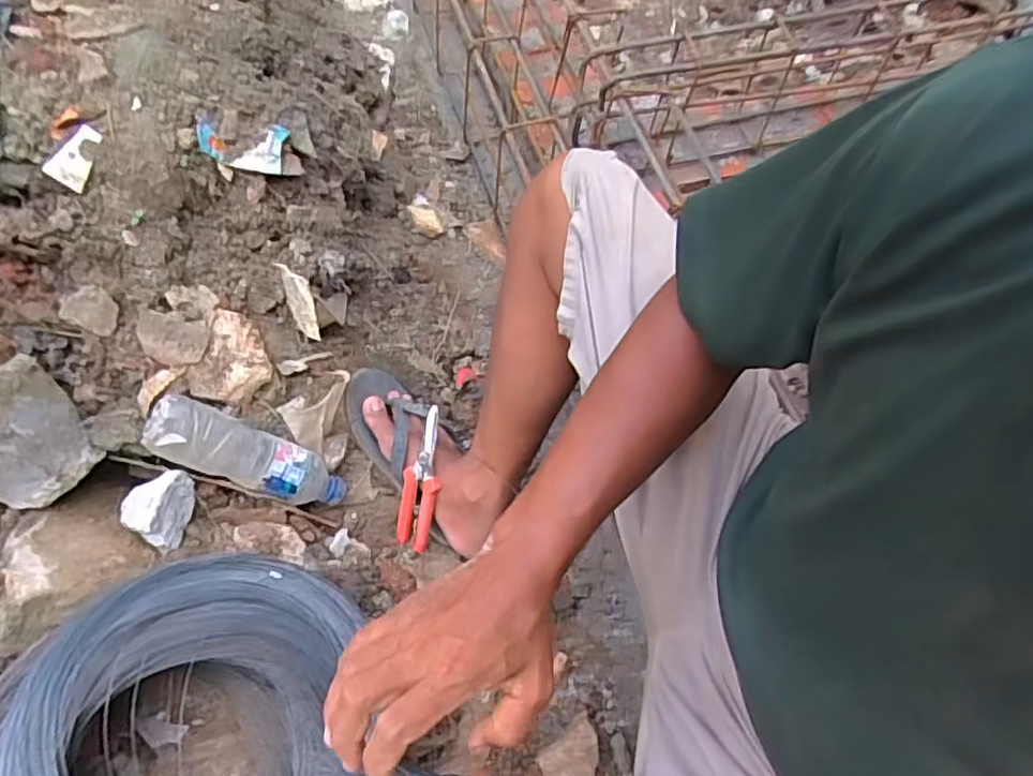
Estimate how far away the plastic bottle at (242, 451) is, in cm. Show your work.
Edges: (146, 420), (344, 496)
True span across the view: about 23.2 cm
Span in pixels = sqrt((344 - 146)^2 + (496 - 420)^2) = 212 px
Focal length: about 690 px
Distance = focal length * true span / span in pixels = 690 * 23.2 / 212 = 75.5 cm
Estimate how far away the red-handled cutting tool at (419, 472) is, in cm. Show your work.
Edges: (433, 404), (414, 552)
True span across the view: about 17.9 cm
Span in pixels = sqrt((433 - 414)^2 + (552 - 404)^2) = 149 px
Distance = focal length * true span / span in pixels = 690 * 17.9 / 149 = 82.9 cm
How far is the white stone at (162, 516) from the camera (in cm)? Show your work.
Edges: (164, 472), (164, 553)
True span across the view: about 8.7 cm
Span in pixels = 553 - 472 = 81 px
Distance = focal length * true span / span in pixels = 690 * 8.7 / 81 = 74.1 cm
